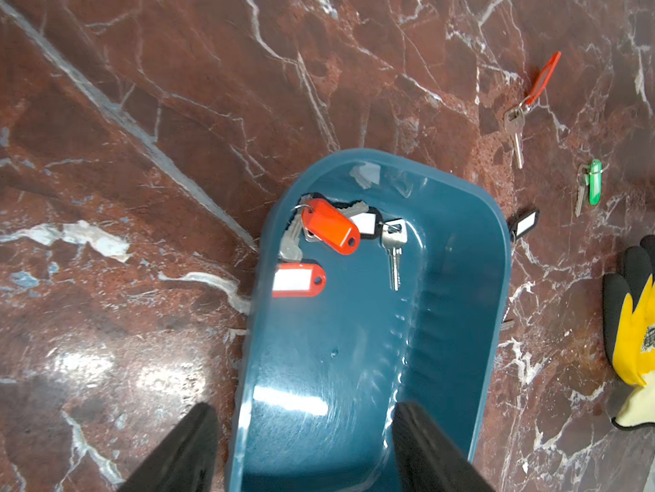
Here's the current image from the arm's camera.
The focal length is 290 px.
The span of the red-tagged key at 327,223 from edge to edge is 2.2 centimetres.
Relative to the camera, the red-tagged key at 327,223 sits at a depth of 19.4 centimetres.
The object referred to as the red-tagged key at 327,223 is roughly 4.7 centimetres long.
